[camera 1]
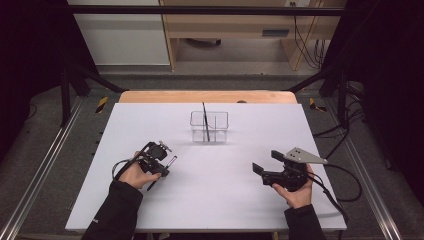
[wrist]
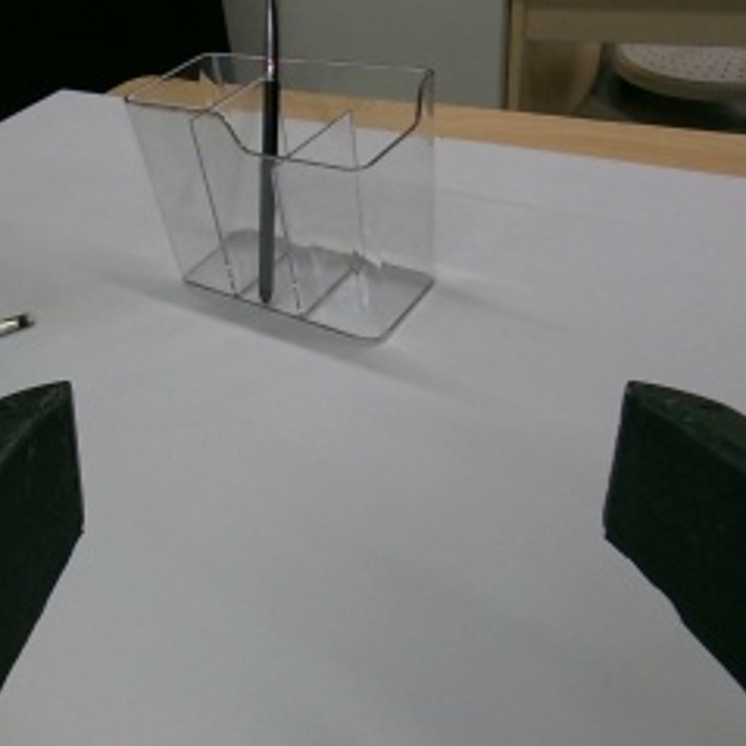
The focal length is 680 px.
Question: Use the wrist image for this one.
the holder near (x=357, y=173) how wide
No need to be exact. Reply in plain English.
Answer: The holder near (x=357, y=173) is approximately 13 cm in width.

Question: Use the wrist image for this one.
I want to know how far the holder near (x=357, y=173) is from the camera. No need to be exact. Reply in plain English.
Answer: The holder near (x=357, y=173) is at a depth of 25 cm.

